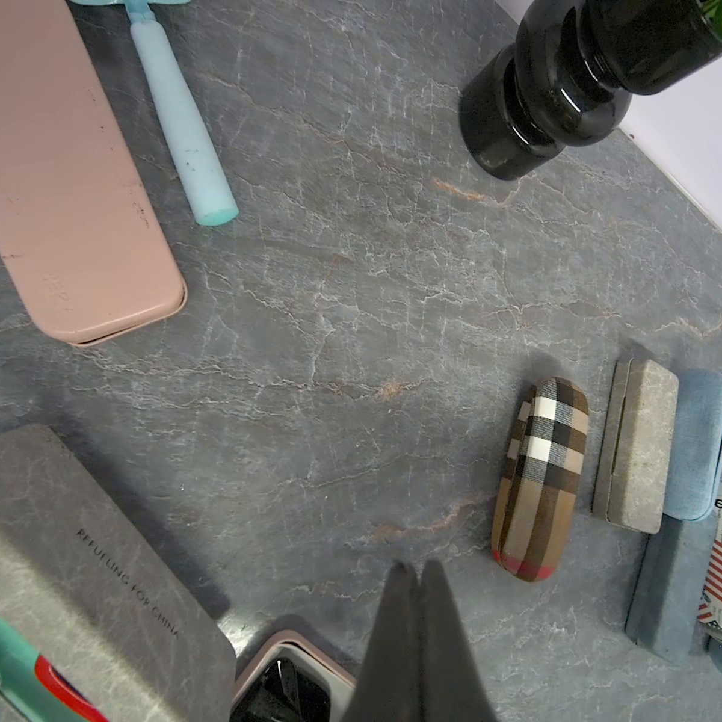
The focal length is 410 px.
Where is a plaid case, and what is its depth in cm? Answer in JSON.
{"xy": [547, 442], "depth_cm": 33.5}
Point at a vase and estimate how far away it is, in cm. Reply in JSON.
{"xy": [595, 53], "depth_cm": 26.2}
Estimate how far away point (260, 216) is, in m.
0.273
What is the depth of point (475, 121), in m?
0.345
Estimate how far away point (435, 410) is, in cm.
33.1
